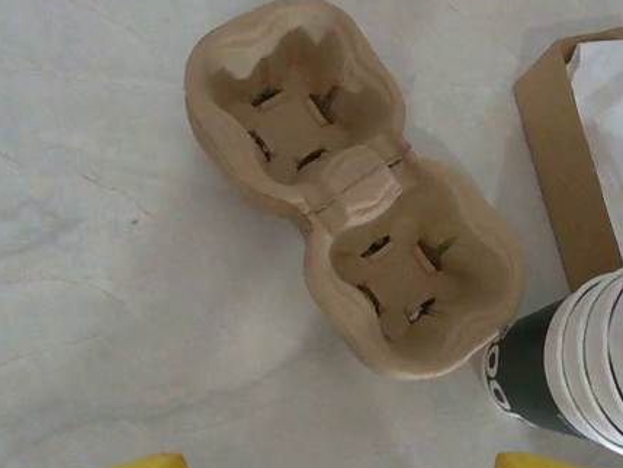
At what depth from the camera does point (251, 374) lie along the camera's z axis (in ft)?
1.10

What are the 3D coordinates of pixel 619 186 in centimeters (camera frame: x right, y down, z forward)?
(20.4, -3.1, 36.9)

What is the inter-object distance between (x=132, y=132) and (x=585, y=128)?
29.0 cm

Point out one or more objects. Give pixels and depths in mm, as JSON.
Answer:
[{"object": "pulp cup carrier", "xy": [352, 202], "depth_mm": 300}]

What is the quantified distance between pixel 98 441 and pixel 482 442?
9.02 inches

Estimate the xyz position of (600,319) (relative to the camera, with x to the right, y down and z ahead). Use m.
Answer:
(0.120, 0.035, 0.229)

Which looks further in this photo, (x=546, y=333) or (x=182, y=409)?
(x=182, y=409)

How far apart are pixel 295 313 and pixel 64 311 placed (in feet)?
0.43

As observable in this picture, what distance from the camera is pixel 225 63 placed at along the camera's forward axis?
31.1 centimetres

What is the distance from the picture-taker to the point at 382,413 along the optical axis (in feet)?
1.12

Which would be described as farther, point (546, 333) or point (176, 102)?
point (176, 102)

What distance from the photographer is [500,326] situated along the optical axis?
0.29 meters

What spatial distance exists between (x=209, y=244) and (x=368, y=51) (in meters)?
0.15

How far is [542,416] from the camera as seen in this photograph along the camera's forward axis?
0.29m

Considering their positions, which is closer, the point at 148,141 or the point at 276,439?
the point at 276,439

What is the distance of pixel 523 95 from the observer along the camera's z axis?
40.3 centimetres

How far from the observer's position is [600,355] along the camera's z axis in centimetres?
22.4

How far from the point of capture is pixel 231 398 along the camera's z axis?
330 mm
